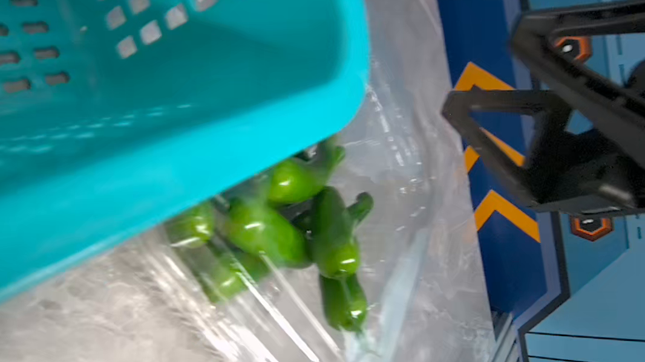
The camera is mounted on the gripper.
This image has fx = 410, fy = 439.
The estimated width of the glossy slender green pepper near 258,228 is 2 centimetres.
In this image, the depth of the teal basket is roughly 15 centimetres.
